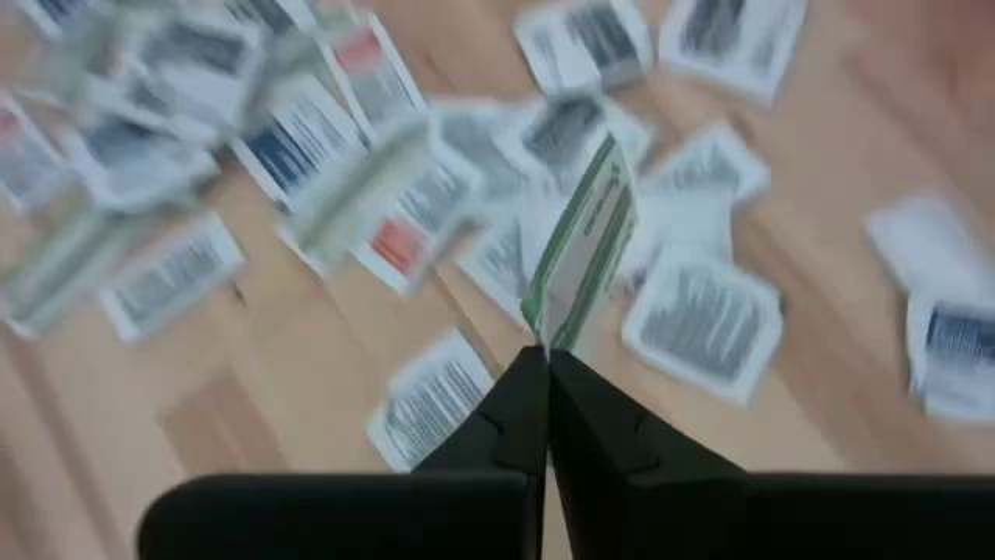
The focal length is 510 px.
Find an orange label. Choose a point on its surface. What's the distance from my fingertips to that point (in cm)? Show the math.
Where the fingertips would meet: at (547, 367), depth ≈ 10.9 cm
Orange label: at (398, 240), depth ≈ 21.7 cm
Forward = object depth − fingertip depth = 21.7 − 10.9 = 10.8 cm
Right of the fingertips ≈ -5.3 cm
Down from the fingertips ≈ -3.6 cm
Distance = √(forward² + right² + down²) = √(10.8² + (-5.3)² + (-3.6)²) = 12.6 cm
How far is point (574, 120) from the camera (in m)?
0.220
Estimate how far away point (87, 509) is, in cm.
20.9
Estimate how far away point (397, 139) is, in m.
0.227
